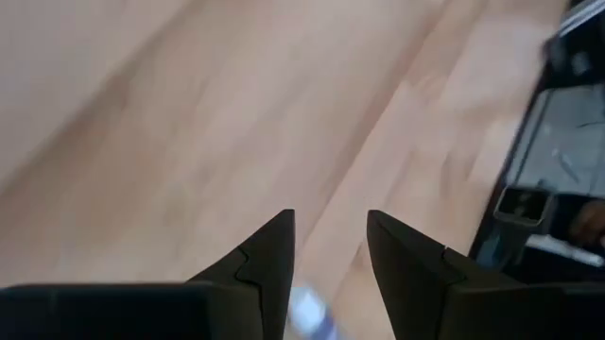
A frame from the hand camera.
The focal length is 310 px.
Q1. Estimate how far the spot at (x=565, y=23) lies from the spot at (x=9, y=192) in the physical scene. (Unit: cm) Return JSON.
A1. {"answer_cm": 63.5}

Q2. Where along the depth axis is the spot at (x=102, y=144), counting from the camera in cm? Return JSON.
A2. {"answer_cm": 13.6}

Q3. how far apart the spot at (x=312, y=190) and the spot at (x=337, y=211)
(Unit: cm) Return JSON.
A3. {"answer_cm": 2.7}

